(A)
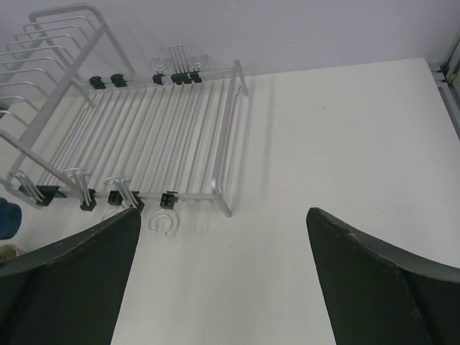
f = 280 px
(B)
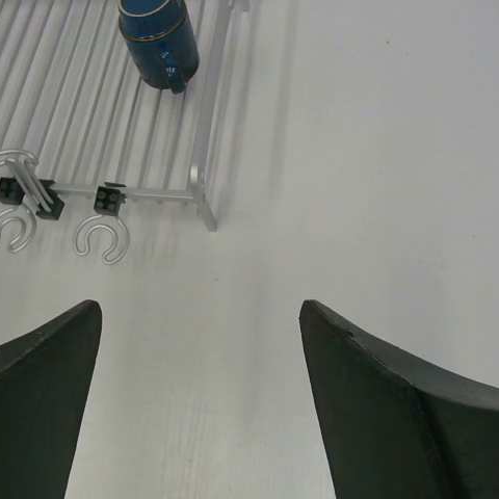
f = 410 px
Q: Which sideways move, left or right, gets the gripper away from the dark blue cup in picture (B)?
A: right
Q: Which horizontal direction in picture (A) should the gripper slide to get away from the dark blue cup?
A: right
